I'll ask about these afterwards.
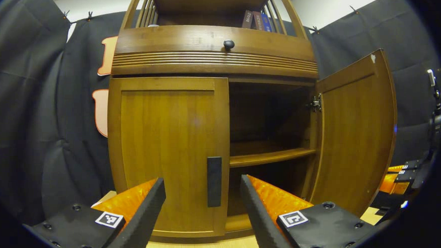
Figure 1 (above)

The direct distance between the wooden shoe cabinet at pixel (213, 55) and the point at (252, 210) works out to 0.342 meters.
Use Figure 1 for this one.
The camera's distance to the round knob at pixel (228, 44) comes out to 0.331 meters.
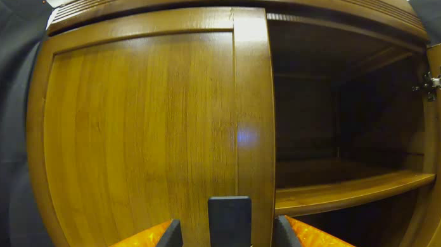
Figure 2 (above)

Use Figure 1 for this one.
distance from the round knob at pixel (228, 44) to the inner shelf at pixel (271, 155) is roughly 0.340 meters
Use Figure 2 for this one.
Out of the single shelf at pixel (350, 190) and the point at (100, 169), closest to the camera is the point at (100, 169).
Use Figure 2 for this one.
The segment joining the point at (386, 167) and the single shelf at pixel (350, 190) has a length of 0.169 meters.
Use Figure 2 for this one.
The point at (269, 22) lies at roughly 0.186 meters from the camera.
